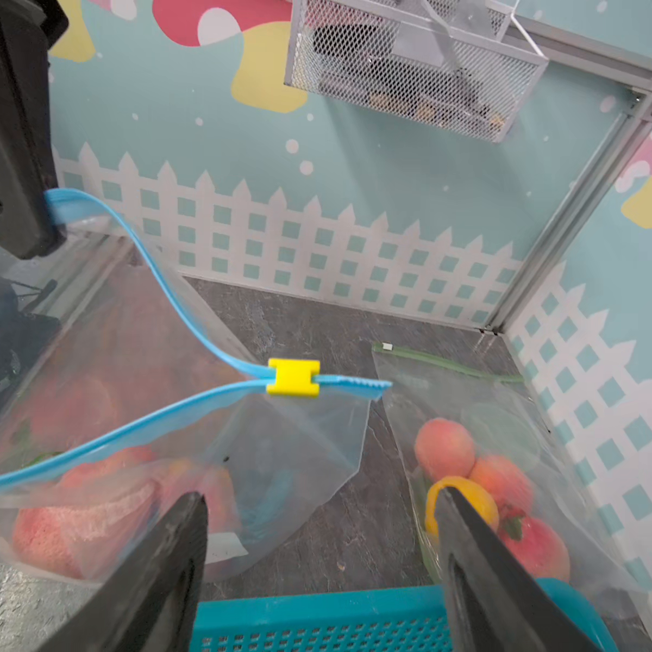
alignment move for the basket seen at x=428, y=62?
right by 10.6 centimeters, then up by 13.5 centimeters
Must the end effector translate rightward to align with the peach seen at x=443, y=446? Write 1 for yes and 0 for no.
1
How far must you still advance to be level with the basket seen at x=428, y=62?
36.3 centimeters
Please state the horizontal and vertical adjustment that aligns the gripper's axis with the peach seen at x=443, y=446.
right by 14.6 centimeters, then down by 23.6 centimeters
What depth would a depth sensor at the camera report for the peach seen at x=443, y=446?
43.4 centimeters
